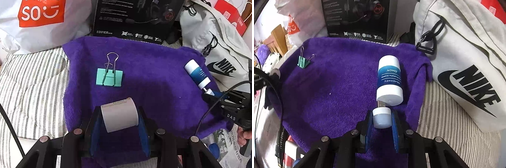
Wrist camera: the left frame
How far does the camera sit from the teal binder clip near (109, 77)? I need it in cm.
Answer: 18.6 cm
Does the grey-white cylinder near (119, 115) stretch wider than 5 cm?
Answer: no
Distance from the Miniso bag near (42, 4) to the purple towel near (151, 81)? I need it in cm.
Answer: 23.6 cm
